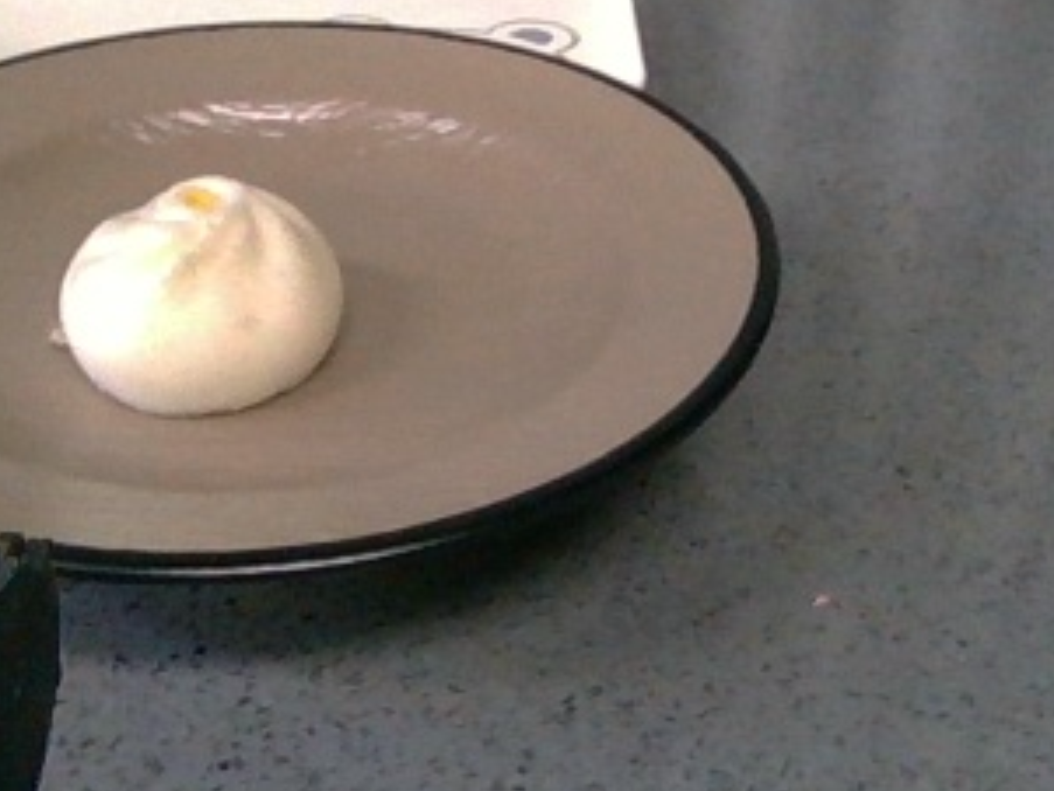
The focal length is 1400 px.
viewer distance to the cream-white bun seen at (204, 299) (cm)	27.4
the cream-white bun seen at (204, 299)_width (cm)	5.5
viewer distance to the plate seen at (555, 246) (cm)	33.9
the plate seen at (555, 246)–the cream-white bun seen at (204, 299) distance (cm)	9.8
